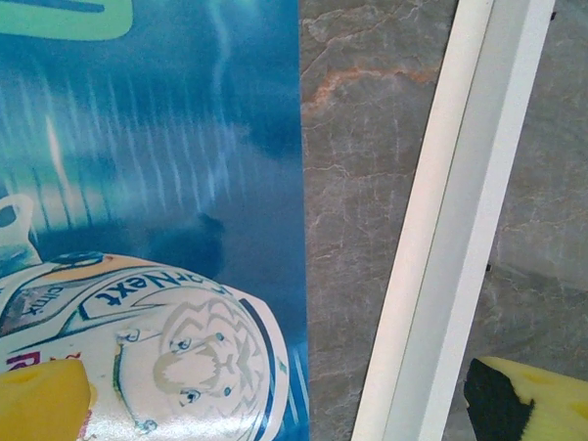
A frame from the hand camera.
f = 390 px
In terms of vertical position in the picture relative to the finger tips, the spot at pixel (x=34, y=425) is further down.
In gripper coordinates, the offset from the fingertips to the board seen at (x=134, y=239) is 2.3 inches left, 0.1 inches up and 2.8 inches forward.
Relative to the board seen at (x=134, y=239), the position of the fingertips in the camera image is lower.
